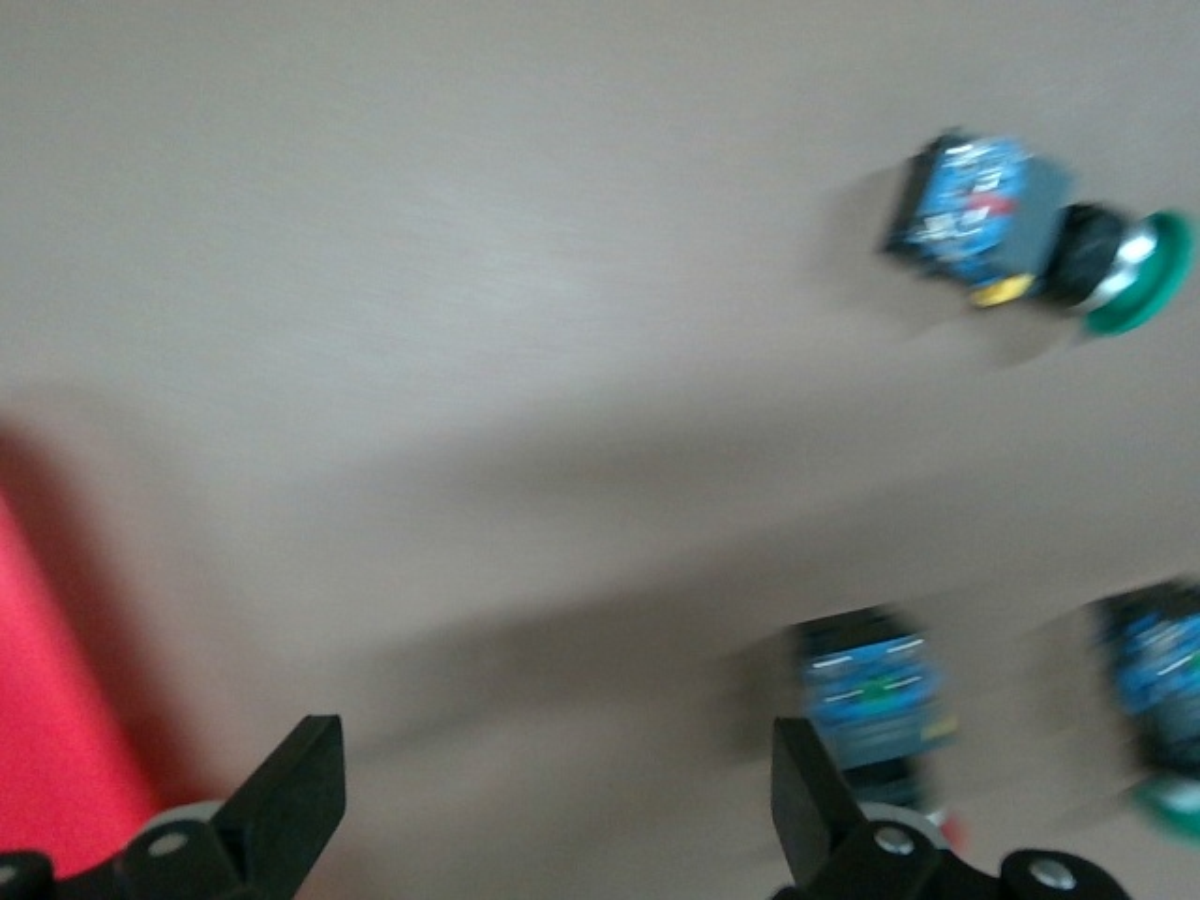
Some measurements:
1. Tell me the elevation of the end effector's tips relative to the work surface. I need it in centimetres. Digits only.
7.4
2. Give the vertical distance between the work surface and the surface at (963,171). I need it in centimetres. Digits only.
2.6
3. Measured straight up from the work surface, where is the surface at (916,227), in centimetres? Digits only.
2.4
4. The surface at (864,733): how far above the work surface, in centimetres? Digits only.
2.7
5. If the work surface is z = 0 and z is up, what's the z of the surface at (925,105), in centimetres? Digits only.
0.0
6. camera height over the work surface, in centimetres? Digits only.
23.1
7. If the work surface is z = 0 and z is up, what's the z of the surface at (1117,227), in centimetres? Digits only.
2.8
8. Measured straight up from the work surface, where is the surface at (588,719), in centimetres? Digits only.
0.0
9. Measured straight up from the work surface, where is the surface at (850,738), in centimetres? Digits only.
2.6
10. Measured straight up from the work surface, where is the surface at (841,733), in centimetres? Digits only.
2.6
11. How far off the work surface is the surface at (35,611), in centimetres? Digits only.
2.7
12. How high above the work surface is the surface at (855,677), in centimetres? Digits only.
2.4
